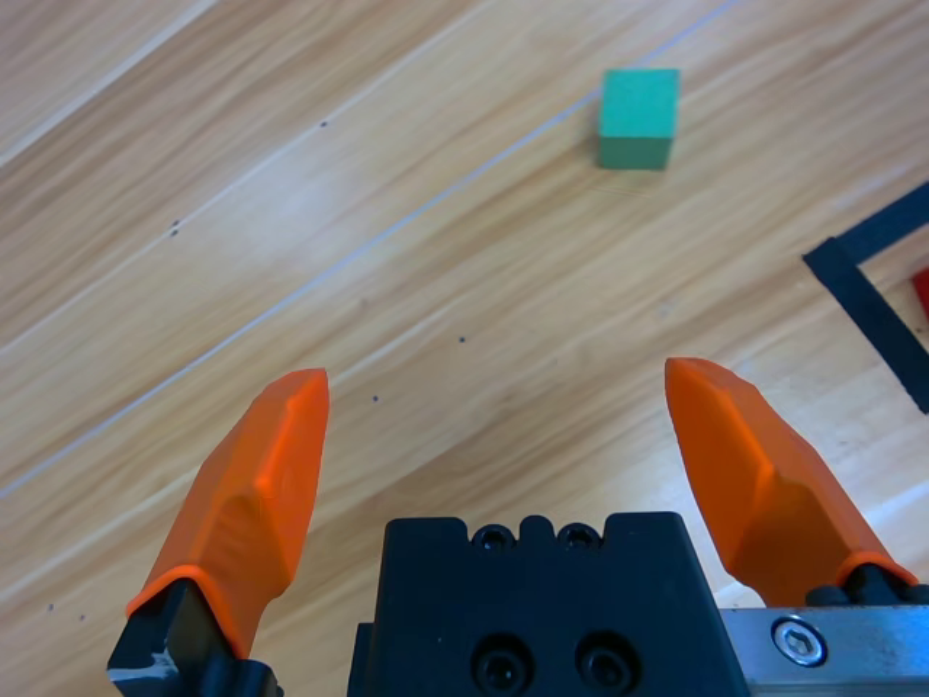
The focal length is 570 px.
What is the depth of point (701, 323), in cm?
32.5
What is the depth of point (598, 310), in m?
0.34
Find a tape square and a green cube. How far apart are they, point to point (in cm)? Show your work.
Tape square: pixel (871, 298), depth: about 30.6 cm
Green cube: pixel (639, 118), depth: about 30.8 cm
Gap across the image: about 15.9 cm
Depth gap = 30.8 - 30.6 = 0.2 cm
Total distance = sqrt(gap across the image^2 + depth gap^2) = sqrt(15.9^2 + 0.2^2) = 15.9 cm
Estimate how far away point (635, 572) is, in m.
0.07
